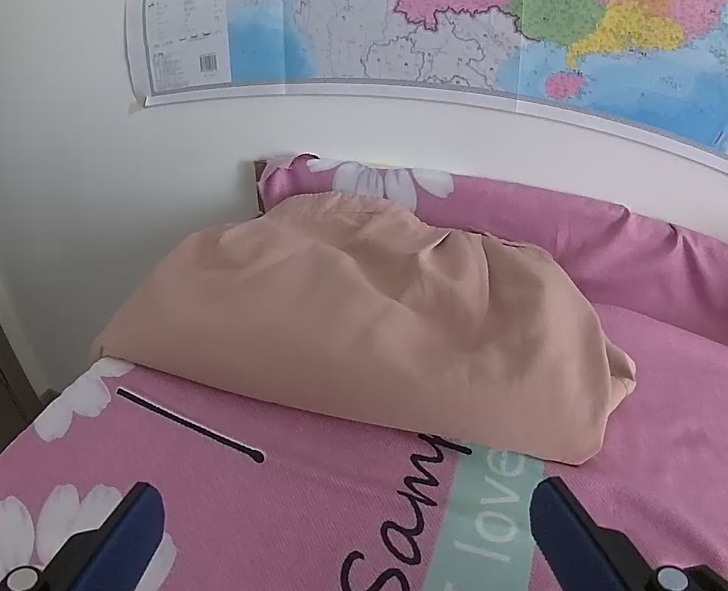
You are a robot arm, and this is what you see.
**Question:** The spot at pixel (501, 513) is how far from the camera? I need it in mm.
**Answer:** About 194 mm.

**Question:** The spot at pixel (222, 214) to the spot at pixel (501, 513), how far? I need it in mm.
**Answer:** About 501 mm.

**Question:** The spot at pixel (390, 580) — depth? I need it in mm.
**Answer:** About 168 mm.

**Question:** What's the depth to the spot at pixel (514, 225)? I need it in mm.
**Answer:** About 417 mm.

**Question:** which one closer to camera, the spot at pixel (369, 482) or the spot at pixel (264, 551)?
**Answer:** The spot at pixel (264, 551).

